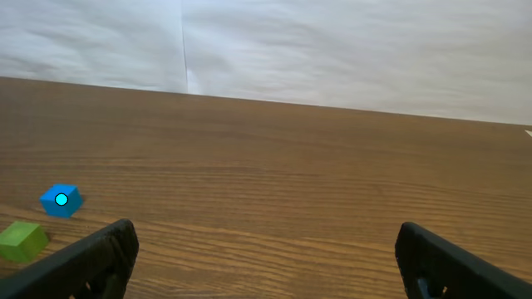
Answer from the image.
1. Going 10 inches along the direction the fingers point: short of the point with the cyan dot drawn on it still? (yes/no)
no
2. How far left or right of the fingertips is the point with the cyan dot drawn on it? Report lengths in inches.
That's 9.0 inches to the left.
